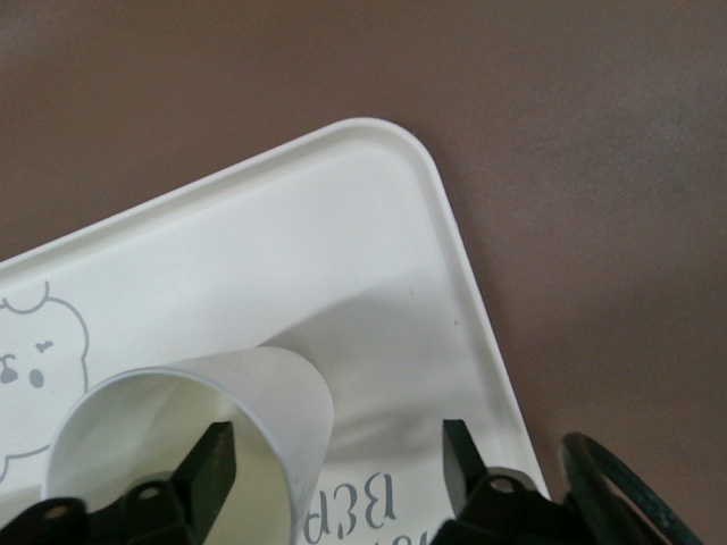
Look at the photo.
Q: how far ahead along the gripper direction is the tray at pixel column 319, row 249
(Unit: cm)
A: Around 4 cm to go.
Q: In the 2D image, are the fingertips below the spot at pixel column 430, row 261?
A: Yes.
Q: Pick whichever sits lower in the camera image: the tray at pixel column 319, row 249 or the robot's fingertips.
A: In the camera image, the robot's fingertips appear lower than the tray at pixel column 319, row 249.
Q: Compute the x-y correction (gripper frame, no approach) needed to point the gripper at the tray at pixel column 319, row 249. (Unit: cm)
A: Shift 1 cm to the left and 7 cm up.
